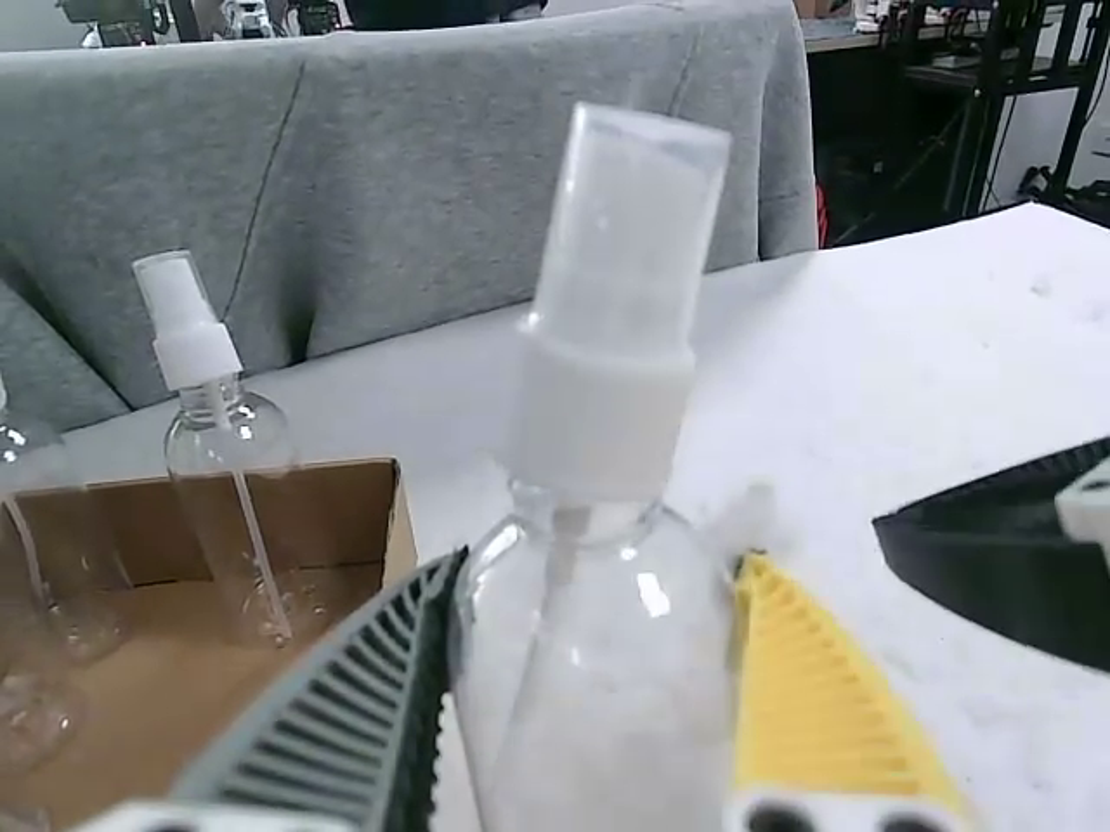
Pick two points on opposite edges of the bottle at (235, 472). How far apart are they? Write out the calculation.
Real size ≈ 14.6 cm
Edges: (167, 253), (288, 640)
Size in pixels = √((288 − 167)² + (640 − 253)²) = 405 px
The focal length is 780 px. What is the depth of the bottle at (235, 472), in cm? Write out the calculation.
Distance from the camera = focal length × real size ÷ size in pixels = 780 × 14.6 ÷ 405 = 28.1 cm
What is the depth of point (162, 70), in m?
0.39
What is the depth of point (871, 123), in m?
2.04
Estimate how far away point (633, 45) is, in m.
0.48
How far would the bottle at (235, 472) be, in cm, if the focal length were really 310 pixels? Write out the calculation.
Distance from the camera = focal length × real size ÷ size in pixels = 310 × 14.6 ÷ 405 = 11.2 cm
